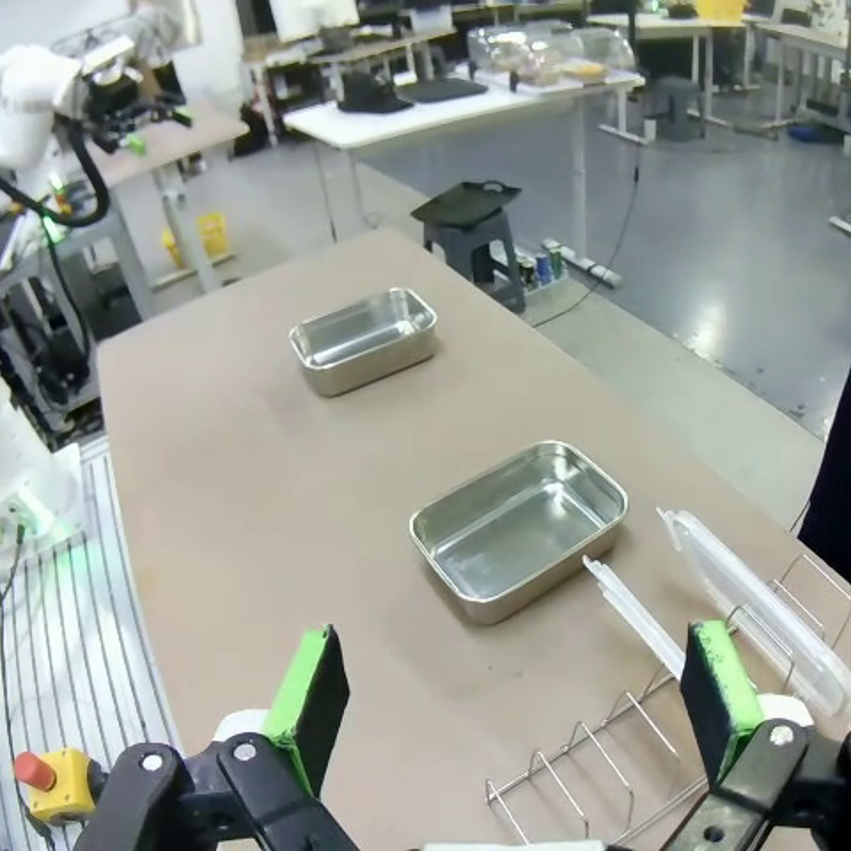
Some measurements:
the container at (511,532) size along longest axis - 0.19 m
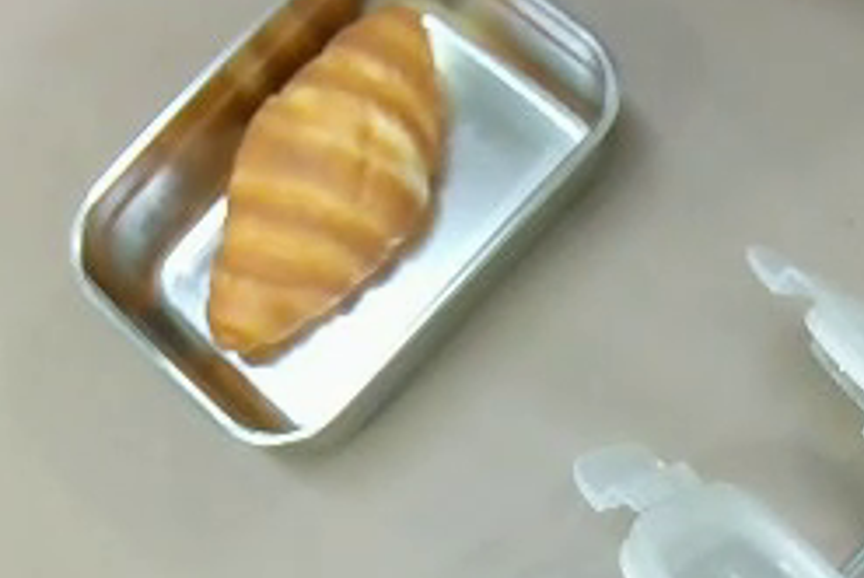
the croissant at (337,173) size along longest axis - 0.12 m
